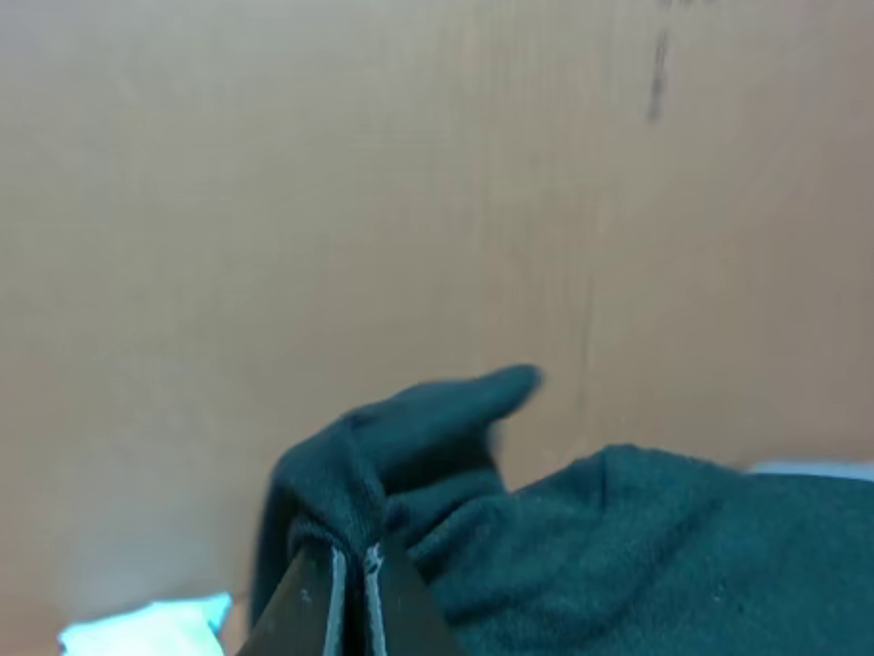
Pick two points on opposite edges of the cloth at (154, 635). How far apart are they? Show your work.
Physical size ≈ 19.4 cm
Edge pixels: (60, 635), (214, 635)
Size in the image = 214 - 60 = 154 px
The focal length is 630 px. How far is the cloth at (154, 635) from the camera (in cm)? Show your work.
Distance from the camera = focal length × physical size / size in the image = 630 × 19.4 / 154 = 79.4 cm
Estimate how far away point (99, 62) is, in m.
0.47
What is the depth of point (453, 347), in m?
0.67
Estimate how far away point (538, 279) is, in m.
0.66
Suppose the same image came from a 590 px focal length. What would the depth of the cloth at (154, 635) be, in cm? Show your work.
Distance from the camera = focal length × physical size / size in the image = 590 × 19.4 / 154 = 74.3 cm
